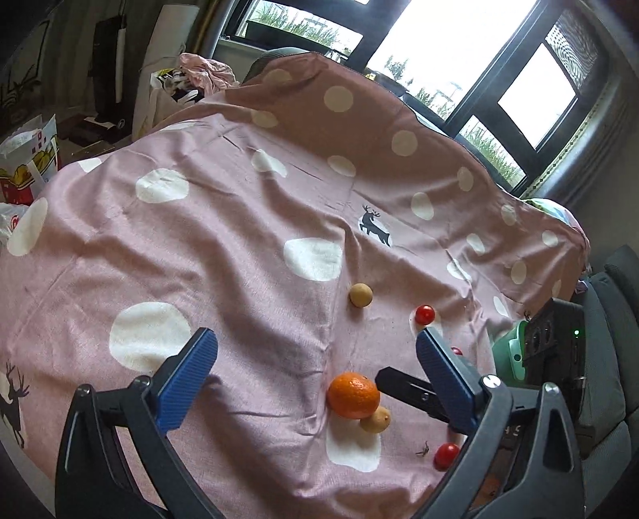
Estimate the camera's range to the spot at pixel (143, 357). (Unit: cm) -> It's about 12.7 cm away.
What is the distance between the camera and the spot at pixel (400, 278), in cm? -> I'd say 31.8 cm.
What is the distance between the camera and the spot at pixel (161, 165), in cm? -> 25.0 cm, roughly.
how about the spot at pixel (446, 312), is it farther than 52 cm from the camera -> No.
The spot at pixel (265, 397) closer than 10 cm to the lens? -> No.
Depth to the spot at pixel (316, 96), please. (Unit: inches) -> It's roughly 18.7 in from the lens.
